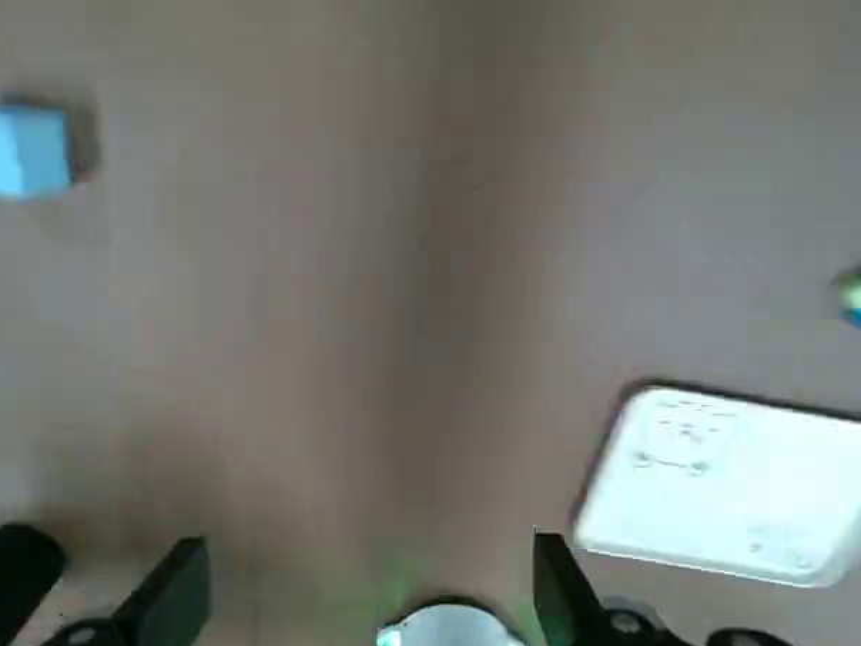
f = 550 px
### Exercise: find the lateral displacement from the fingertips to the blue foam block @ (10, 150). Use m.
0.286 m left.

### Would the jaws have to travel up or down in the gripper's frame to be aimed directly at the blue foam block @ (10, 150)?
Up.

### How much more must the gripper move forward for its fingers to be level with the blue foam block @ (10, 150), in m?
Approximately 0.270 m.

